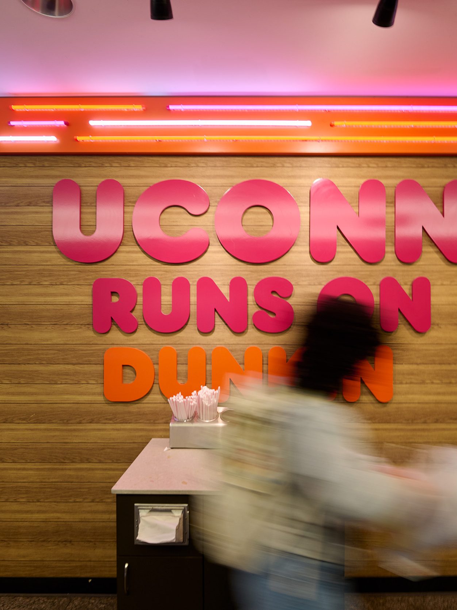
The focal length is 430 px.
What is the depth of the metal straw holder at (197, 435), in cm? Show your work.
Edge pixels: (169, 424), (225, 425)
True span ≈ 33.5 cm
Apparent span = √((225 - 169)² + (425 - 424)²) = 56 px
Depth = focal length × true span / apparent span = 430 × 33.5 / 56 = 257.2 cm
